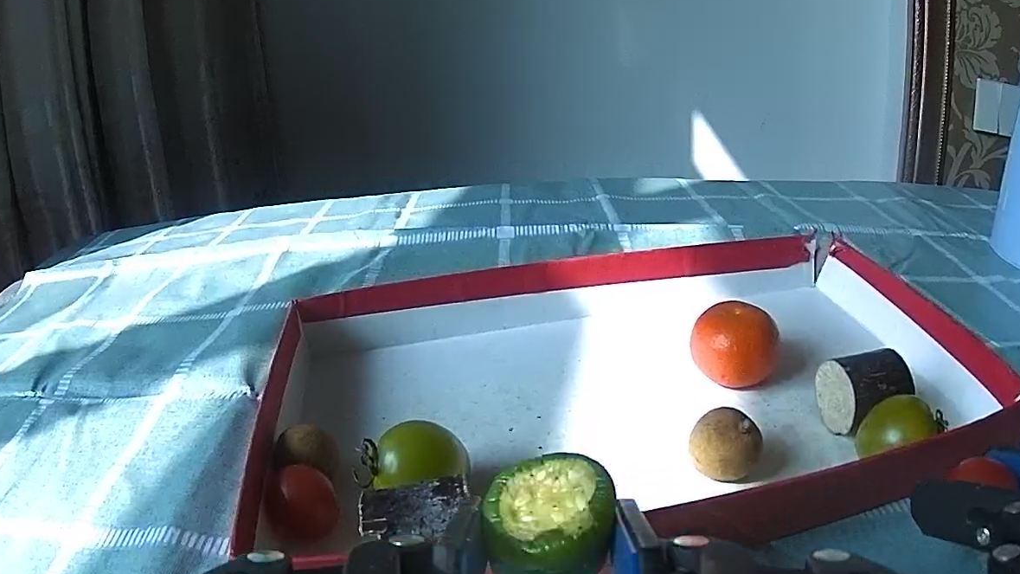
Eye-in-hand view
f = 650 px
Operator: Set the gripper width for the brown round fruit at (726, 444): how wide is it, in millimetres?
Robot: 28 millimetres or so.
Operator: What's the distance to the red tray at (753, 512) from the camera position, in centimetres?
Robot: Approximately 20 centimetres.
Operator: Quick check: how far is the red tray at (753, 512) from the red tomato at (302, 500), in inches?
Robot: Best guess: 6 inches.
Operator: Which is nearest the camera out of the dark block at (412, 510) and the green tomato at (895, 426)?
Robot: Closer: the dark block
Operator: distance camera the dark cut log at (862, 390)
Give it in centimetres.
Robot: I'd say 25 centimetres.
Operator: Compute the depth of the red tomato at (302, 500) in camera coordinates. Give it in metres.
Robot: Close to 0.21 metres.
